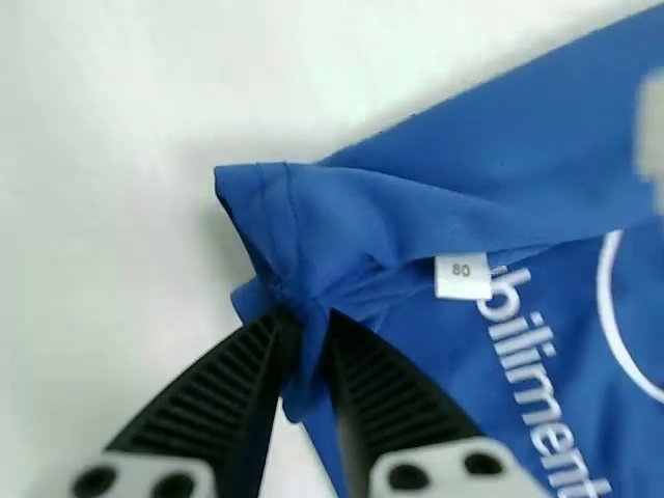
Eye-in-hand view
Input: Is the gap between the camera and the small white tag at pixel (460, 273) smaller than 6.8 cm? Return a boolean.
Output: False
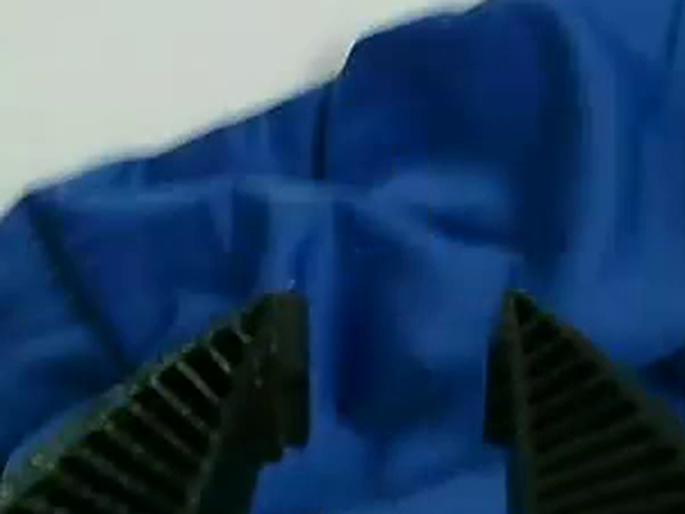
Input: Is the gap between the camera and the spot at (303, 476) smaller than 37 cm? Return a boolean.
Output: True
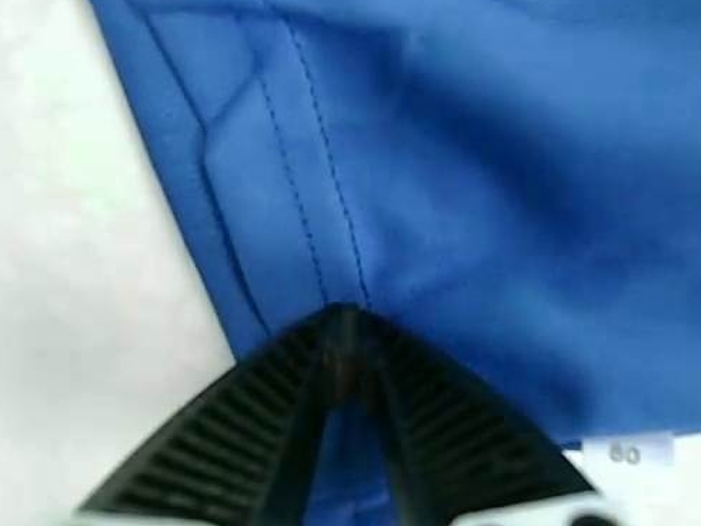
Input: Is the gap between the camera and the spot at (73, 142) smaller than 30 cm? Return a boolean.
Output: True
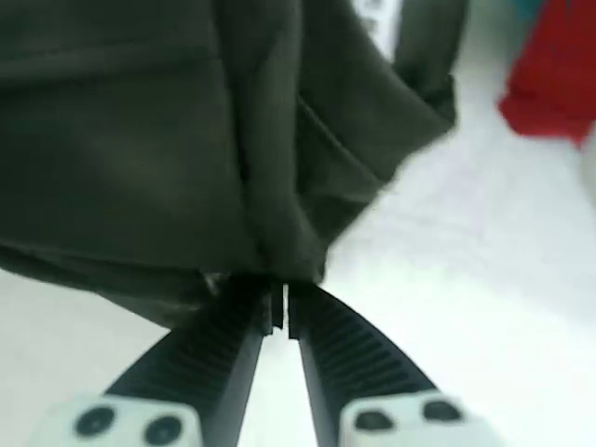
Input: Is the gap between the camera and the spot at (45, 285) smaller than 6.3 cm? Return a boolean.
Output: False
